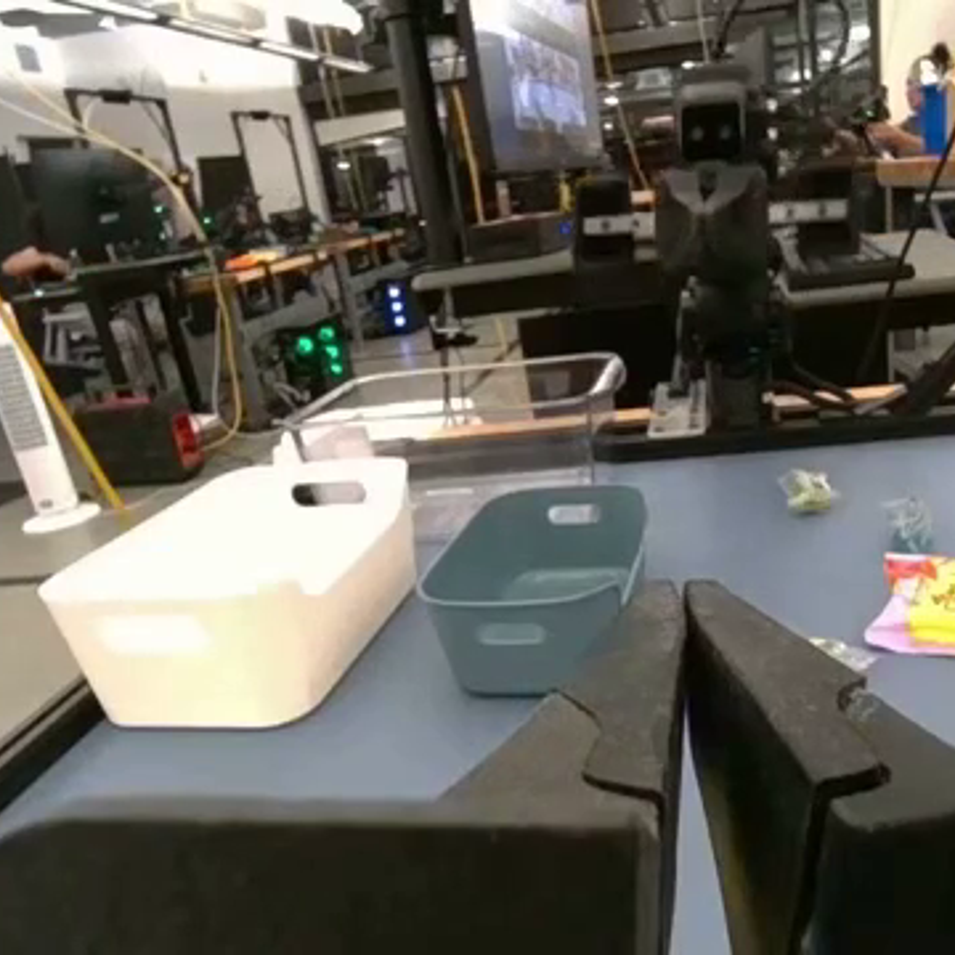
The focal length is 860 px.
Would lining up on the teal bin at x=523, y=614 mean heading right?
No.
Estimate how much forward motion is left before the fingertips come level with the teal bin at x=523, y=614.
The along-axis distance from the fingertips to the teal bin at x=523, y=614 works out to 26.3cm.
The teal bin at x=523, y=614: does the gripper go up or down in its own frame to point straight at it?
In the gripper's own frame, pointing straight at the teal bin at x=523, y=614 requires the gripper to move down.
